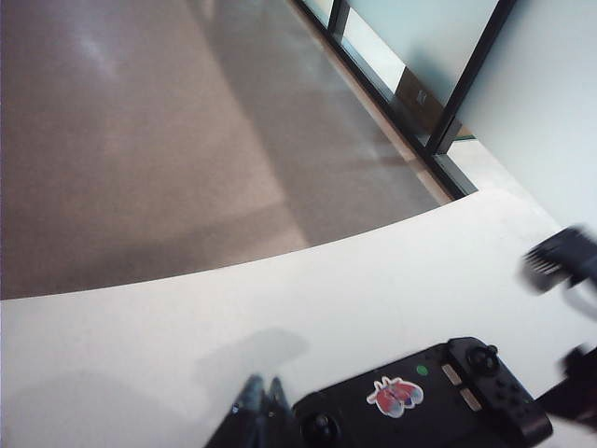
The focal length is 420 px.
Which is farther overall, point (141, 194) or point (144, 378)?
point (141, 194)

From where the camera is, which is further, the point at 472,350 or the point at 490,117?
the point at 490,117

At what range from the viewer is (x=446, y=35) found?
1742 millimetres

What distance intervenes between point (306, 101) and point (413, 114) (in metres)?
0.529

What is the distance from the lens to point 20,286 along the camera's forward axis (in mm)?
1176

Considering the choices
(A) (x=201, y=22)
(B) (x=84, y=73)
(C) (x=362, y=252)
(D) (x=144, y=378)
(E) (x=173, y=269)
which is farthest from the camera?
(A) (x=201, y=22)

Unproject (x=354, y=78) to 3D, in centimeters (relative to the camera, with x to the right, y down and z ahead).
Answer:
(26.7, -80.7, 233.8)

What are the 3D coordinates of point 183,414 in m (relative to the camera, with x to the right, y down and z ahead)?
(-0.101, 0.155, 0.349)

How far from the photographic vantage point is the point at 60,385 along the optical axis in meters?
0.345

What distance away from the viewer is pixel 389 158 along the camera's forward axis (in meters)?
1.922

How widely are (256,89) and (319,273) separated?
176.9 centimetres

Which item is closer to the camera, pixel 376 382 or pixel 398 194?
pixel 376 382

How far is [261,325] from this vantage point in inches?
16.45

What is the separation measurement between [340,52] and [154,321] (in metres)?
2.337

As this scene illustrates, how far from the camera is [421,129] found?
6.640 ft

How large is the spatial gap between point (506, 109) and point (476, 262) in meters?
1.228

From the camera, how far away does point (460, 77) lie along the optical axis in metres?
1.709

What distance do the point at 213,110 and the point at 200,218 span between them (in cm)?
65.6

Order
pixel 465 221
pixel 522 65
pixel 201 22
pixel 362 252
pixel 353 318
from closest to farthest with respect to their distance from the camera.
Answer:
pixel 353 318
pixel 362 252
pixel 465 221
pixel 522 65
pixel 201 22

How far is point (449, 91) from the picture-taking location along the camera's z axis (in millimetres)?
1784

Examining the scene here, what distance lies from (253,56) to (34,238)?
4.819 feet

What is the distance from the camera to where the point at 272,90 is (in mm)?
2097

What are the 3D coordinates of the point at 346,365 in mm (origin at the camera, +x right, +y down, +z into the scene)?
(39, 135, 408)

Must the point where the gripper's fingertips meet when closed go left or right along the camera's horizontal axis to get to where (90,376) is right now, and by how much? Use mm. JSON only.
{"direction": "left", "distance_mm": 171}

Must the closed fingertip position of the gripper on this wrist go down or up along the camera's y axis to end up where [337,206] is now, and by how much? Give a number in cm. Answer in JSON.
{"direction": "up", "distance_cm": 11.0}

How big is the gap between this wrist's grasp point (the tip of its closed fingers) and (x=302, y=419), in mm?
259

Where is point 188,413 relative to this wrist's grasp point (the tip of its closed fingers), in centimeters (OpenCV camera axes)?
(-8.8, 11.7, 25.6)
